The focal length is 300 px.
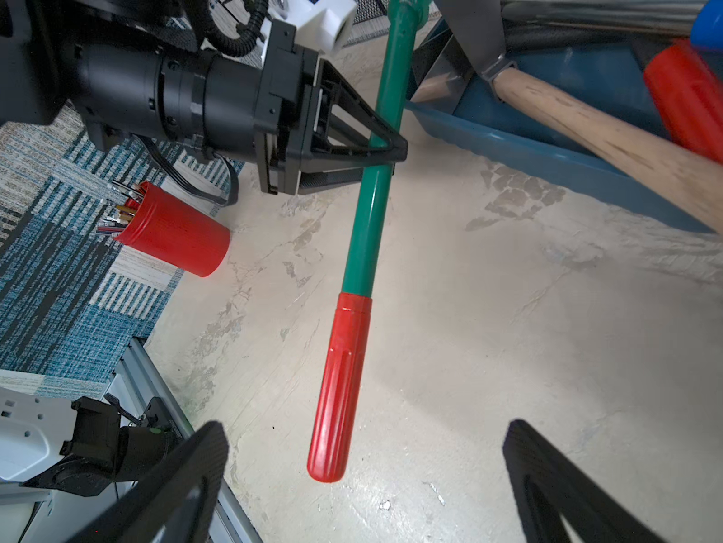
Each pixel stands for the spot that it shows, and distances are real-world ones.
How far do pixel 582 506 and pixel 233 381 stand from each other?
1.490 feet

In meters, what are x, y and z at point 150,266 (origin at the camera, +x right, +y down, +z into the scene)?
(-0.467, -0.011, 0.677)

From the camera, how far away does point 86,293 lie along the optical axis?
0.612m

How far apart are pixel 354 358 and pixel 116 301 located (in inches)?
26.67

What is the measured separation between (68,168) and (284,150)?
0.602 m

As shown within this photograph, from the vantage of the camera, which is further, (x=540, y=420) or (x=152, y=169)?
(x=152, y=169)

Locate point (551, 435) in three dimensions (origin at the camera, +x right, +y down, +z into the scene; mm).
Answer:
(142, 114, 226)

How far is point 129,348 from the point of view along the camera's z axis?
67.4cm

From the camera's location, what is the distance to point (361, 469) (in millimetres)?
296

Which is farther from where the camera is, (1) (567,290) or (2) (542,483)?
(1) (567,290)

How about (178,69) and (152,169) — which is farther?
(152,169)

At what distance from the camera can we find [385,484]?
0.278 metres

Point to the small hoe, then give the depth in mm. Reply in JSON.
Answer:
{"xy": [370, 226], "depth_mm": 225}

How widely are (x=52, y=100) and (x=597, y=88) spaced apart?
0.439 m

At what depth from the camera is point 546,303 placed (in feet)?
0.856

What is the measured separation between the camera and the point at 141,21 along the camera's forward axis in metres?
0.164

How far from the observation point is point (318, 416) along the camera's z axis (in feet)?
0.681

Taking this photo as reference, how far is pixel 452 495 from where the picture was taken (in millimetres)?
247
